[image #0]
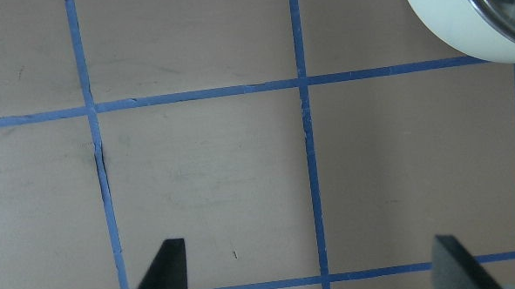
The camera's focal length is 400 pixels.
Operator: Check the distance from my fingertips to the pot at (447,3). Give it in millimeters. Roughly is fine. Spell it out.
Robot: Two hundred sixty-one millimetres
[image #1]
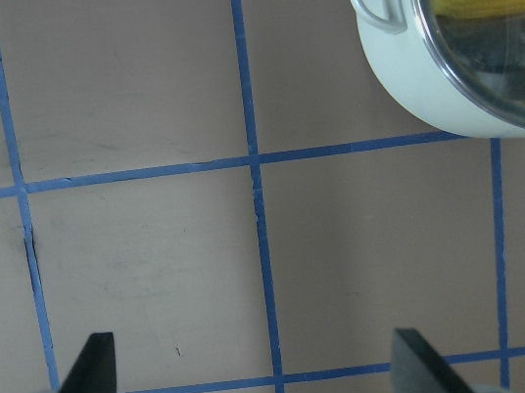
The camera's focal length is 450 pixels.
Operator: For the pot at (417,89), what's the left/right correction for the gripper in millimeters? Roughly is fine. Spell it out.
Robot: Right one hundred forty-eight millimetres
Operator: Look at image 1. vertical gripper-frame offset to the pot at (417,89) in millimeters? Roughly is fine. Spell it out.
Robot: Up one hundred seven millimetres
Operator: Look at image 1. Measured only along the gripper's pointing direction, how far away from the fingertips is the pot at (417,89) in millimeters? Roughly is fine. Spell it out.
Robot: Two hundred nine millimetres
